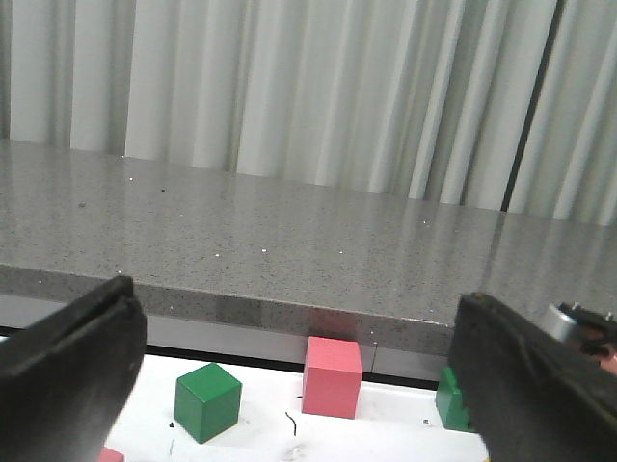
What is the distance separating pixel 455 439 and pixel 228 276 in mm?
325

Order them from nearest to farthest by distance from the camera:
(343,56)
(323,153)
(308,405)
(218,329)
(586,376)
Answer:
1. (586,376)
2. (308,405)
3. (218,329)
4. (343,56)
5. (323,153)

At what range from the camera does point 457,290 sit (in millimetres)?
672

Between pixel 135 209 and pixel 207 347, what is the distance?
1.059ft

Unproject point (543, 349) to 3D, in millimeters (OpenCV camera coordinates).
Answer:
(35, 21, 72)

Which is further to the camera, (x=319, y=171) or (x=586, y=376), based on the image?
(x=319, y=171)

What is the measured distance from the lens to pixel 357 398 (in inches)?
20.45

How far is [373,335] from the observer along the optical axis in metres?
0.578

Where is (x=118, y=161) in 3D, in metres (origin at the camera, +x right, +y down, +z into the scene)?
(-0.445, -0.113, 1.106)

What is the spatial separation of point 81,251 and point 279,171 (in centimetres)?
62.6

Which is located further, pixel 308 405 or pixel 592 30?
pixel 592 30

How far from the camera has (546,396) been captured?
70 mm

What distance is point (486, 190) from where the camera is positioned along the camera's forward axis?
3.882 ft

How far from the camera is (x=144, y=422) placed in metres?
0.484

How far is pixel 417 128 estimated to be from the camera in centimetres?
115.3

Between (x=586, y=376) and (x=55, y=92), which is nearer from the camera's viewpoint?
(x=586, y=376)

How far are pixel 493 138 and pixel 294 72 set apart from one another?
19.87 inches

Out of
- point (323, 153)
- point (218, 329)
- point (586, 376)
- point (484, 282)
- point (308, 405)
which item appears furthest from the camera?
point (323, 153)

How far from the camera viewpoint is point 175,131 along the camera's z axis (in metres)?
1.160

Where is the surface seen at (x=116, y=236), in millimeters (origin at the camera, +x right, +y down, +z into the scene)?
(-279, 39, 687)

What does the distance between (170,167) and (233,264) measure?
1.799 feet

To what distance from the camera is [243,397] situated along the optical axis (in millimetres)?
536

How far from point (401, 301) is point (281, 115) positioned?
0.659 m
